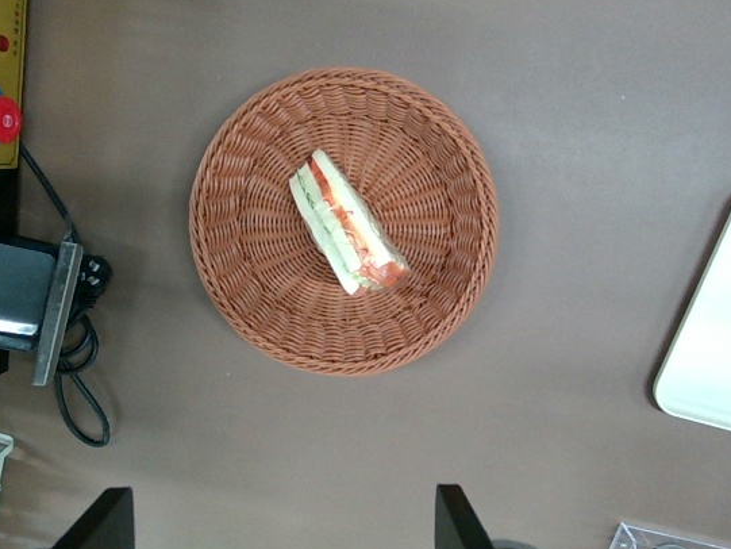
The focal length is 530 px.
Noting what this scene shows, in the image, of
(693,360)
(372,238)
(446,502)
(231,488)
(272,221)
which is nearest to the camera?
(446,502)

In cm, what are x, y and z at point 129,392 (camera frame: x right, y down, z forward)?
(-27.4, 13.7, 60.0)

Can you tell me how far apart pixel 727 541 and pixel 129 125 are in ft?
2.726

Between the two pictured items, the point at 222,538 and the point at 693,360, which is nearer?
the point at 693,360

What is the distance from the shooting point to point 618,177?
54.0 cm

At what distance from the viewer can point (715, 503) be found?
0.615 meters

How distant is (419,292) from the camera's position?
1.830 feet

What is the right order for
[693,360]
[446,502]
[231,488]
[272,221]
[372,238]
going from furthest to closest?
1. [231,488]
2. [693,360]
3. [272,221]
4. [372,238]
5. [446,502]

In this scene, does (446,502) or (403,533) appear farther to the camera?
(403,533)

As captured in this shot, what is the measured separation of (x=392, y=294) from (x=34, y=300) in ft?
1.163

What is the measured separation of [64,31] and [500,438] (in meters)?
0.634

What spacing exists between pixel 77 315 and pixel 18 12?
29.8 centimetres

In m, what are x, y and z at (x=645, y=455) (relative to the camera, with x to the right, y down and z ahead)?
(0.324, 0.209, 0.604)

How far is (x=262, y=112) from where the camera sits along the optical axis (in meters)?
0.488

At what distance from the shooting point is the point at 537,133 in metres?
0.532

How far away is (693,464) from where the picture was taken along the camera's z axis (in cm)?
60.5

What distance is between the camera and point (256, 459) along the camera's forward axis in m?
0.615

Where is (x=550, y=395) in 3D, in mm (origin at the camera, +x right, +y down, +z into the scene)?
(209, 137, 592)

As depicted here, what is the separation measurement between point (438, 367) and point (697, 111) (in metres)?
0.370

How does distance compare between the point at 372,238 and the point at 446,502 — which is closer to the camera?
the point at 446,502

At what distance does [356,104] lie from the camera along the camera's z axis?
0.496 metres

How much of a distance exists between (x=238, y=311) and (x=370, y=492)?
0.278 m

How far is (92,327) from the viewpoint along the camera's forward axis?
578mm
